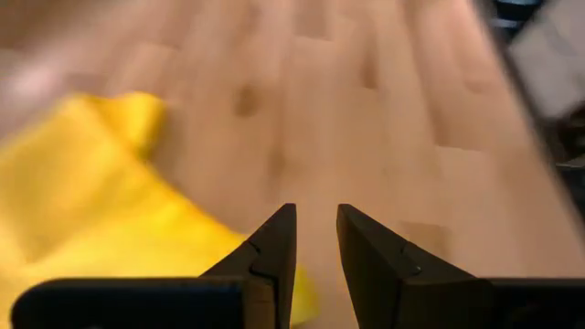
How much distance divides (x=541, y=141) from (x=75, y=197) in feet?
1.156

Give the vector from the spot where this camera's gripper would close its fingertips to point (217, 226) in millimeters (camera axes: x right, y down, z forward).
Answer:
(-55, 15, 62)

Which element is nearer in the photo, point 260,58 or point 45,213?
point 45,213

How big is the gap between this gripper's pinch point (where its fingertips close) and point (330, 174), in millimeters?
106

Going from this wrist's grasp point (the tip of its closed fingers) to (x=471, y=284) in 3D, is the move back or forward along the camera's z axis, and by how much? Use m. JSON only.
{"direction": "back", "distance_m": 0.070}

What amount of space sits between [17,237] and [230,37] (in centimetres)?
22.6

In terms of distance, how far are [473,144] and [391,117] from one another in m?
0.072

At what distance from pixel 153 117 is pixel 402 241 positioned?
193 millimetres

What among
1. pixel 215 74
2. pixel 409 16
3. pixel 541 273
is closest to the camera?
pixel 541 273

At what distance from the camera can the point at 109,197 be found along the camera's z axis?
0.172m

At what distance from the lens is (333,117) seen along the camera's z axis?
0.801 ft

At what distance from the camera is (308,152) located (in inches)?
8.74

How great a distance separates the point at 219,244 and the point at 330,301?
0.229 ft

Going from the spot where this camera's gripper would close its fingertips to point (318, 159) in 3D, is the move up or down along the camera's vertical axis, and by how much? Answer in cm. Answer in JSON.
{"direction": "up", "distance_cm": 2.5}

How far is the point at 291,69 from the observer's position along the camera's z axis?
0.270m

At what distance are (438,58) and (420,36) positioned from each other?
0.125ft

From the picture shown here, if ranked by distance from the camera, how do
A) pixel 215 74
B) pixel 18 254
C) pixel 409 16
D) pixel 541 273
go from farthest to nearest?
1. pixel 409 16
2. pixel 215 74
3. pixel 541 273
4. pixel 18 254

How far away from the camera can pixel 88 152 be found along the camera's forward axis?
18.9 cm

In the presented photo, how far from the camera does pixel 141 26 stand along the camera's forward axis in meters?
0.279

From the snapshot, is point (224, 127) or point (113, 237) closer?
point (113, 237)

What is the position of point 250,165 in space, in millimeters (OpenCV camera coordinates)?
(-31, -1, 209)

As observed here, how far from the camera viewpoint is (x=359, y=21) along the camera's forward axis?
32.8cm

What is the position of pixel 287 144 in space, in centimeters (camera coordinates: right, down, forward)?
(-0.5, -1.7, 22.3)

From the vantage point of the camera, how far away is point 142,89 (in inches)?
9.25

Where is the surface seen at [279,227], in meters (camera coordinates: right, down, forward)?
(-0.004, 0.017, 0.082)

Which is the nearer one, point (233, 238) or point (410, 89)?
point (233, 238)

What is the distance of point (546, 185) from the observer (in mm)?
233
